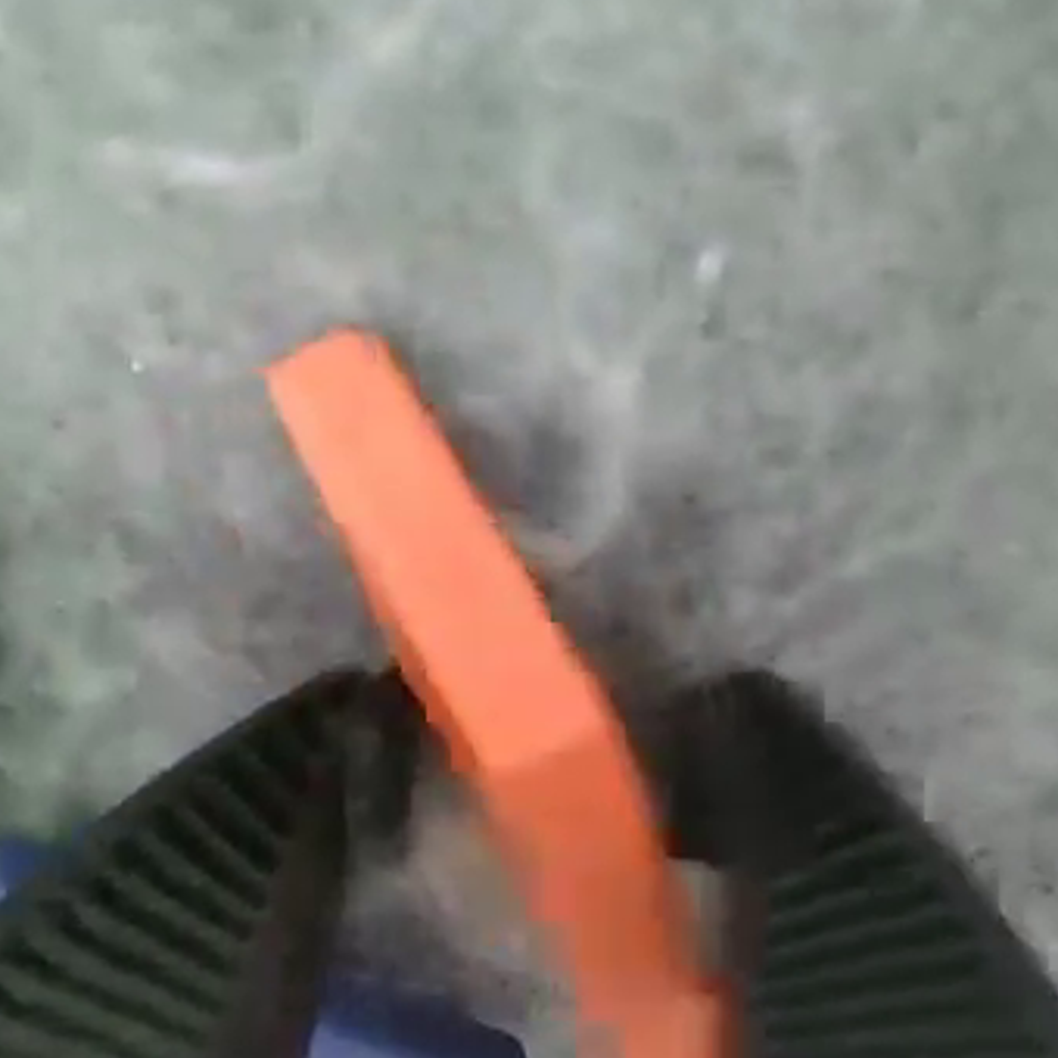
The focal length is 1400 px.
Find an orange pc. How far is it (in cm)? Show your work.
Pixel: (440, 543)
Opposite edges: (483, 794), (620, 726)
Span in the image = sqrt((620 - 483)**2 + (794 - 726)**2) = 153 px
Physical span ~ 1.2 cm
Distance from the camera = focal length * physical span / span in the image = 1400 * 1.2 / 153 = 11.0 cm
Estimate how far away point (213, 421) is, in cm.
11.0
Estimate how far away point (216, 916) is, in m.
0.093
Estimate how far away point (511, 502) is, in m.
0.114
